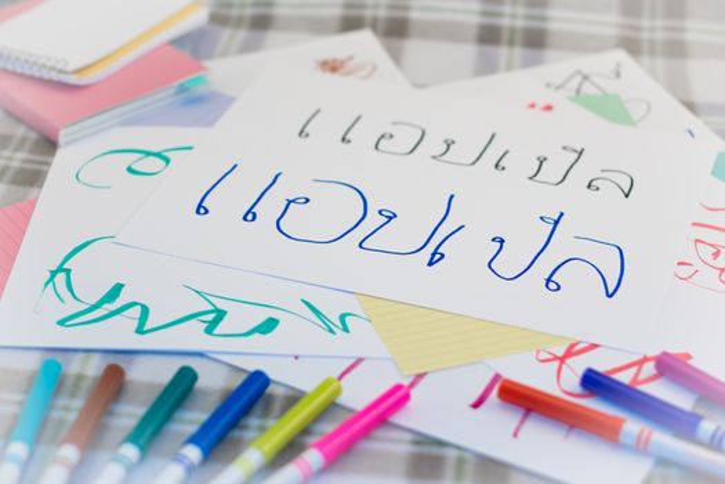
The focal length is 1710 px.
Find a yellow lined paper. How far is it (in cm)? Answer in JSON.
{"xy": [445, 336], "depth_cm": 81.1}
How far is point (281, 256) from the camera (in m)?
0.853
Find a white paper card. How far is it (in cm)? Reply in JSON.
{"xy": [435, 205], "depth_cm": 88.5}
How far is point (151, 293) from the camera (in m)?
0.833
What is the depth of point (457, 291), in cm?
83.2
